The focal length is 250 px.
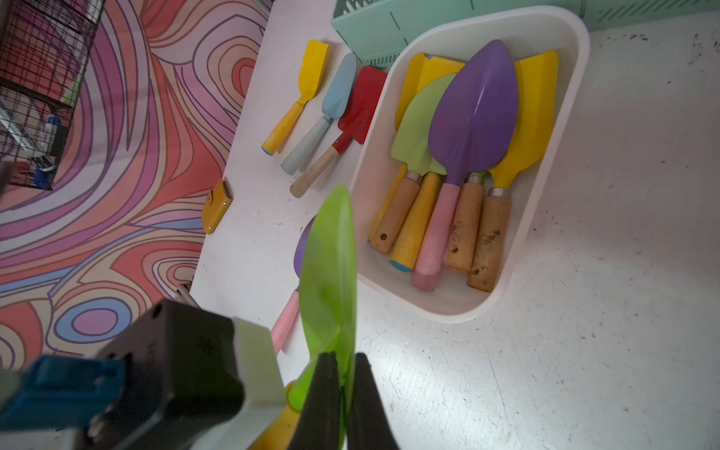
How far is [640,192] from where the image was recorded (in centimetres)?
19.0

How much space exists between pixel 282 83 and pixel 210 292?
447 mm

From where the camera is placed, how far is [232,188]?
574 mm

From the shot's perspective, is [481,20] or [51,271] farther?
[51,271]

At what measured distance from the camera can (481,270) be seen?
0.222 m

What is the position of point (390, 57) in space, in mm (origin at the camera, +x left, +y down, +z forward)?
(-58, -210, 341)

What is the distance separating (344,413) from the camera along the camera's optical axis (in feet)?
0.237

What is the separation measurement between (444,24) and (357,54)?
0.130 m

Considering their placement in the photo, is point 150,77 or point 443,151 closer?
point 443,151

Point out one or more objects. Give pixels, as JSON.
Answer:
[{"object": "storage box", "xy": [448, 306]}]

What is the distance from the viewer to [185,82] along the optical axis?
1.895 feet

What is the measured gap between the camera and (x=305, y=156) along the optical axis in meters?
0.414

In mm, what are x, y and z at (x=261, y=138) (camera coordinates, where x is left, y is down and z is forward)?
(182, -171, 537)

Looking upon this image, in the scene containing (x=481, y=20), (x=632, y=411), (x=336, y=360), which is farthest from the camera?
(x=481, y=20)

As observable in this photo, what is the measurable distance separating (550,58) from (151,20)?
0.696 metres

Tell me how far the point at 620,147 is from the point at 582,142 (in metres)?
0.023

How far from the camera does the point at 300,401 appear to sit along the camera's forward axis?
0.237ft

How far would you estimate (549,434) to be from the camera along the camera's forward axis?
7.72 inches
